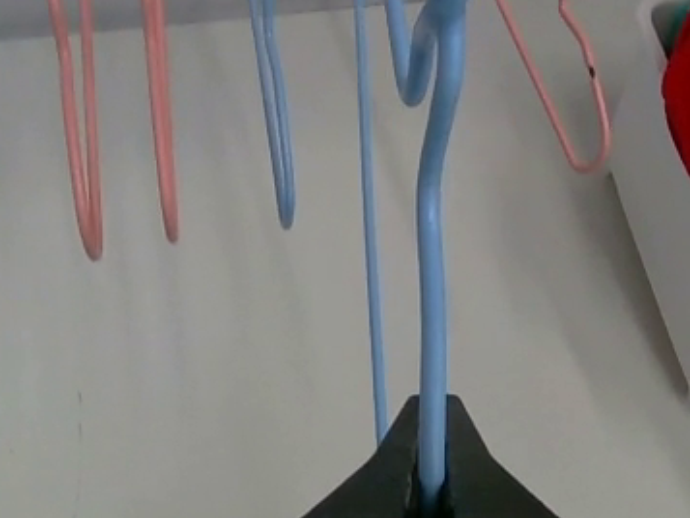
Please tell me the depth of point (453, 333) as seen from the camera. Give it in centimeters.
60.5 centimetres.
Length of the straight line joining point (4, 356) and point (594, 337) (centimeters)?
45.5 centimetres.
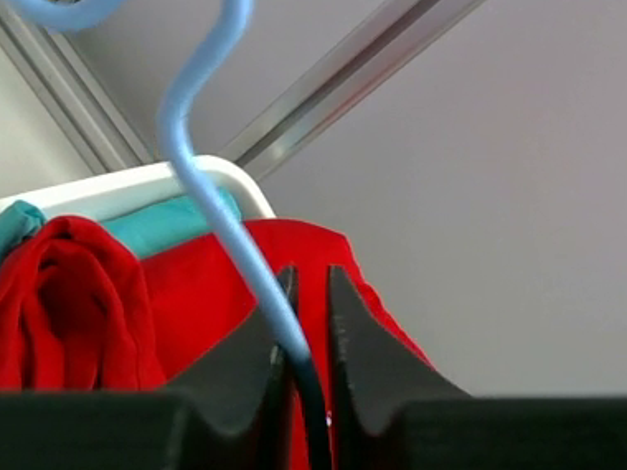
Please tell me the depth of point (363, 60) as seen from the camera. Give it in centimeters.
44.2 centimetres.
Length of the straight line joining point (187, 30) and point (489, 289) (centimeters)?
39.2 centimetres.
